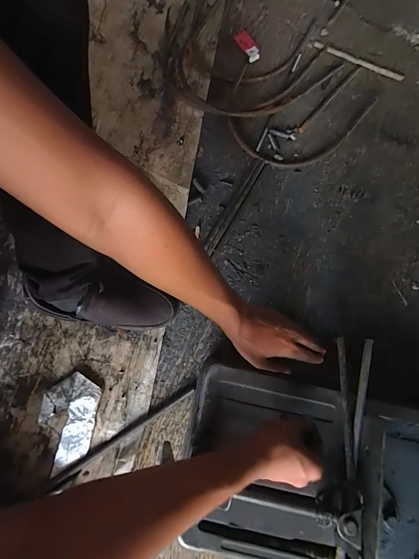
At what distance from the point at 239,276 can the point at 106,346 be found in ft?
0.926

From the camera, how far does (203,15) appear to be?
2.343 feet

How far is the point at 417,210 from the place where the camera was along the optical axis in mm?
653

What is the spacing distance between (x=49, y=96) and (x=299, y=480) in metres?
0.448

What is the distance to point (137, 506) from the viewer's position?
25.5cm

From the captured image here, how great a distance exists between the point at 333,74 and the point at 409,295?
525mm

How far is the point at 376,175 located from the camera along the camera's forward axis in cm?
67.6

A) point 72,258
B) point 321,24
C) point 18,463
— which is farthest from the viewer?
point 321,24

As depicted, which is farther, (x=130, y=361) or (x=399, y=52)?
(x=399, y=52)

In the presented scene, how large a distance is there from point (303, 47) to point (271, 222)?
46.5 cm

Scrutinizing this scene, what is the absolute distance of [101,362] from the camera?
20.66 inches

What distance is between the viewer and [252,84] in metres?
0.701

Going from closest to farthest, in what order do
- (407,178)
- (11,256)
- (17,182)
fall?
(17,182) → (11,256) → (407,178)

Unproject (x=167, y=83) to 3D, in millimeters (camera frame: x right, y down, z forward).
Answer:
(-99, -458, 691)

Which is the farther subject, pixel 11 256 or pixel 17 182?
pixel 11 256

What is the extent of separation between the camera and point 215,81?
2.343 ft

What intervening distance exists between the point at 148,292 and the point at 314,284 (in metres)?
0.326

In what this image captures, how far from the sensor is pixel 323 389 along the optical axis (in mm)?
489

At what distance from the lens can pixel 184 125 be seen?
66.6 cm

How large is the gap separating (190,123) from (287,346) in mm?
530

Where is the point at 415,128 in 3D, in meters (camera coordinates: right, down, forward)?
(0.462, -0.340, 0.699)

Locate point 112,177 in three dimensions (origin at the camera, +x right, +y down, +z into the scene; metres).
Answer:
(-0.073, -0.076, 0.218)

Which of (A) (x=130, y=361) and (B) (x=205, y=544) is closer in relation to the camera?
(B) (x=205, y=544)
